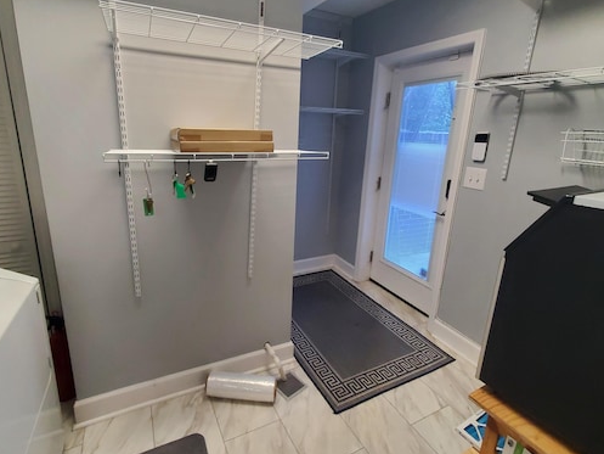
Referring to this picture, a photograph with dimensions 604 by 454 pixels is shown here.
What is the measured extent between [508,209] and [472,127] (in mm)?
573

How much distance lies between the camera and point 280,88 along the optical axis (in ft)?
5.13

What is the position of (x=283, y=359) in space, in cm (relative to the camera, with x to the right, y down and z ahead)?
(-13, 86, 210)

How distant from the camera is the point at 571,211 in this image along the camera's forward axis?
0.92 meters

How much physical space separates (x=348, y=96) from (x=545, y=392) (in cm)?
268

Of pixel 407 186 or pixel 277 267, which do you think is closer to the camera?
pixel 277 267

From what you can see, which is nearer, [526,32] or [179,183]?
[179,183]

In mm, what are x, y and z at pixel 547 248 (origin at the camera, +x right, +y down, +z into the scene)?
(722, 59, 969)

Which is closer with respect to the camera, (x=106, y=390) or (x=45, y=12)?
(x=45, y=12)

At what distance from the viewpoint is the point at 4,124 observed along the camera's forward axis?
1.44m

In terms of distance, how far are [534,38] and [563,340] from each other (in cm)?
160

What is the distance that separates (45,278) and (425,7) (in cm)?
305

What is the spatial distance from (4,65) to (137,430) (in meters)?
1.95

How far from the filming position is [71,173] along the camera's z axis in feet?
4.09

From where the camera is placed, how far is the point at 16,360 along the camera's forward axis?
98cm

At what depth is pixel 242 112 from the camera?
151 cm

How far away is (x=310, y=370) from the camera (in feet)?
6.84

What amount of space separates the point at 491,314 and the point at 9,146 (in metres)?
2.31

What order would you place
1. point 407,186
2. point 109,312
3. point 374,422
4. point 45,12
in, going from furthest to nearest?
point 407,186 → point 374,422 → point 109,312 → point 45,12

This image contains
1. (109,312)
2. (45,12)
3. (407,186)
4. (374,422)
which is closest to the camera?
(45,12)

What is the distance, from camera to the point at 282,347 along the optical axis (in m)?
2.08

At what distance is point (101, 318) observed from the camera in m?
1.48

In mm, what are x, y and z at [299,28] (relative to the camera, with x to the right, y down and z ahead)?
(-18, -1044, 1536)
